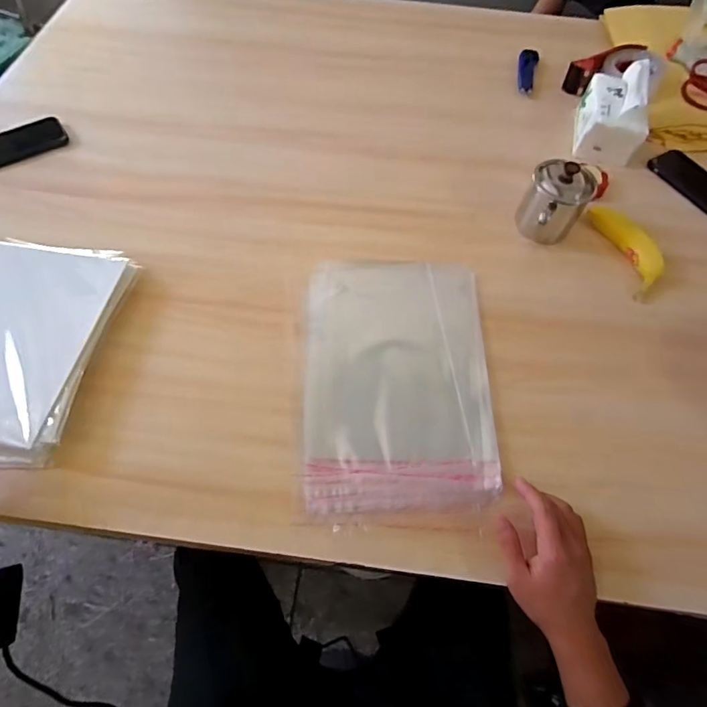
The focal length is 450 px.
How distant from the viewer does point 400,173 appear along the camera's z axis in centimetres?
77.5

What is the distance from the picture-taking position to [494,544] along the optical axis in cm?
49.0

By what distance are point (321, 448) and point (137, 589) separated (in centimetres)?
97.8

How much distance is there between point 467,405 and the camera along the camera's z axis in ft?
1.855

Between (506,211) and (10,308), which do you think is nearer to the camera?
(10,308)

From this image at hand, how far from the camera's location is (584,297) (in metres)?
0.647

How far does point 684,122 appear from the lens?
887mm

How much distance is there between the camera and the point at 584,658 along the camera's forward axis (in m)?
0.419

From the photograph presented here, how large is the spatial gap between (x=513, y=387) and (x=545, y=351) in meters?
0.078

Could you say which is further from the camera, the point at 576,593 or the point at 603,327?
the point at 603,327

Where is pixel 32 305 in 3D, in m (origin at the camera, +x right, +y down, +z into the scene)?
(-0.433, -0.065, 0.609)

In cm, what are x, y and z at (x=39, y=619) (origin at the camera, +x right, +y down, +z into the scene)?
(-80.8, 68.5, 116.3)

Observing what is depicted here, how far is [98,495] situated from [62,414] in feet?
0.344

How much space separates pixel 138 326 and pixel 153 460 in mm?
178

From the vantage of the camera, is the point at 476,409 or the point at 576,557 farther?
the point at 476,409

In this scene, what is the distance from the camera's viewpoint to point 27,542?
125.2 centimetres

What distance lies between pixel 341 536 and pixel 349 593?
820mm

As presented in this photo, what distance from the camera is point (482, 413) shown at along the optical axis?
56.2 cm

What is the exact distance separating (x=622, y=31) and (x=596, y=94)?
0.398 m

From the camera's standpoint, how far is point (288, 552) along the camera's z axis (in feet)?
1.576

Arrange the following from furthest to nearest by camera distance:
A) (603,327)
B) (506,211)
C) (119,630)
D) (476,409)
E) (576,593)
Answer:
1. (119,630)
2. (506,211)
3. (603,327)
4. (476,409)
5. (576,593)

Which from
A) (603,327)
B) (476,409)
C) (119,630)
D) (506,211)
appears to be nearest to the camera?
(476,409)

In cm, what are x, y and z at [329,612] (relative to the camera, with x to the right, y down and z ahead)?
(-6.2, 67.5, 117.8)
